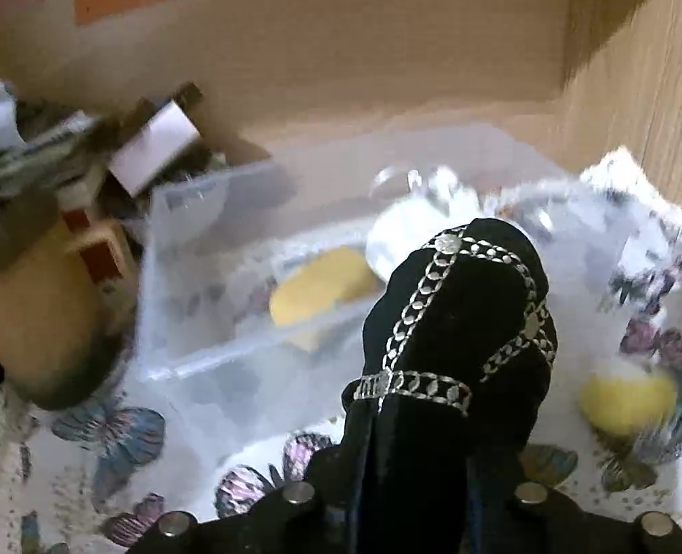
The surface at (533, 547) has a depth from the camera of 0.06 meters.
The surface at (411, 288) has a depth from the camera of 0.12 meters.
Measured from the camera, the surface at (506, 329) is 0.11 meters away.
